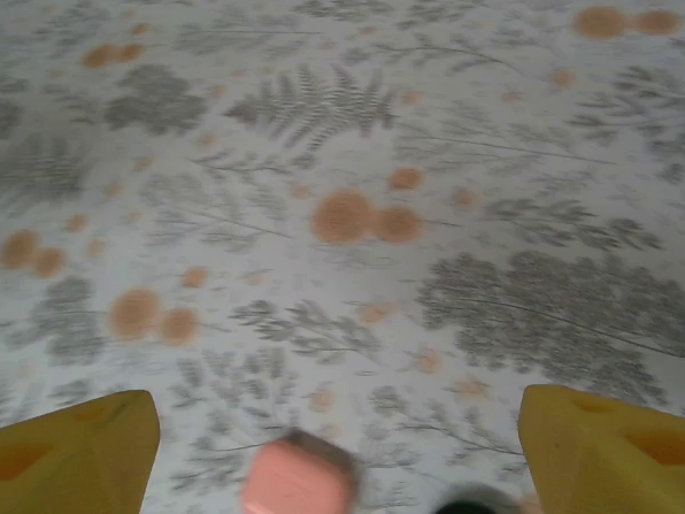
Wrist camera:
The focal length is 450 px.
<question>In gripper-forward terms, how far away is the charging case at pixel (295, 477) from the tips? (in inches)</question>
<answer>3.8 inches.</answer>
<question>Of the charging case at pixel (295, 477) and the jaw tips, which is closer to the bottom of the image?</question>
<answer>The charging case at pixel (295, 477).</answer>
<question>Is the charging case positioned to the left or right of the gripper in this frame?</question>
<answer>Left.</answer>
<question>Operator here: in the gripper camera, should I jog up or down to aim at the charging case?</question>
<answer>Down.</answer>
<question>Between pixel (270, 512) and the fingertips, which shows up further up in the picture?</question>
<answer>The fingertips.</answer>
